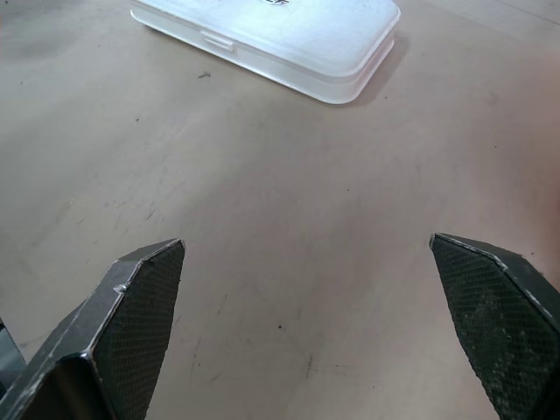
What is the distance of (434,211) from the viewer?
177 millimetres

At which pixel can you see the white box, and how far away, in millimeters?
[280,39], 206 millimeters

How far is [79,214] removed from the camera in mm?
181

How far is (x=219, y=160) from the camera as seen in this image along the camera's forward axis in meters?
0.197

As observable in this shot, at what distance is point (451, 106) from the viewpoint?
0.216 metres

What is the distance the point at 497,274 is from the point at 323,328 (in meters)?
0.087

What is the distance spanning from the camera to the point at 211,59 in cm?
24.3

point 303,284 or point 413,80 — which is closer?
point 303,284

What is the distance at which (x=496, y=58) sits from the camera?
0.785 ft

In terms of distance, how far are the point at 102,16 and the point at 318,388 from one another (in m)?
0.305

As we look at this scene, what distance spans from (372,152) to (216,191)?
3.58 inches

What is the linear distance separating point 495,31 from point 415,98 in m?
0.104

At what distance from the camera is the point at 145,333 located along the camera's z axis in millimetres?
73

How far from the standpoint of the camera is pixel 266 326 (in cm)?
14.7

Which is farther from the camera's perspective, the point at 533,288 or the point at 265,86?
the point at 265,86

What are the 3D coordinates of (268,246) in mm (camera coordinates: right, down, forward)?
(-3, 18, 168)

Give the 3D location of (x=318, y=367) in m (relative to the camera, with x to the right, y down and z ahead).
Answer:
(0.018, 0.064, 0.139)

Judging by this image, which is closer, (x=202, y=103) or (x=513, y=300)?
(x=513, y=300)
